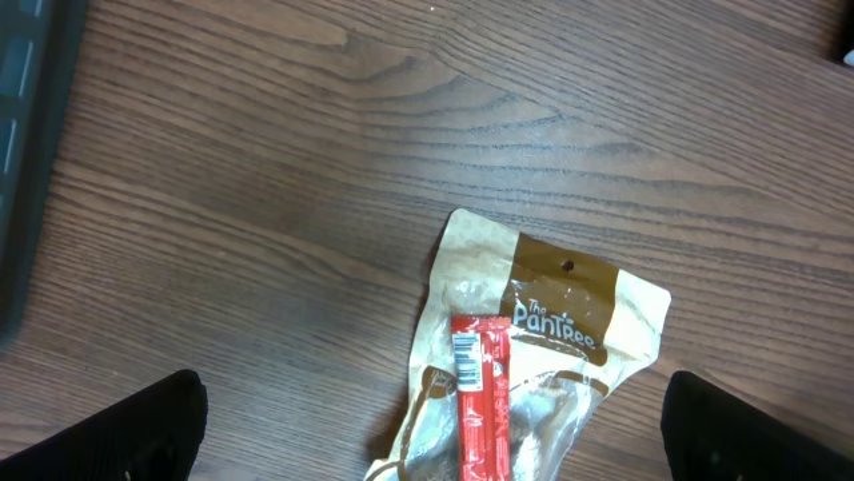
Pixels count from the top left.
the red wrapper at (478, 332) sideways correction - 2.9 centimetres right
fingertips → the beige packet at (585, 309) - 18.9 centimetres
remaining TCP advance to the red wrapper at (478, 332) - 12.7 centimetres
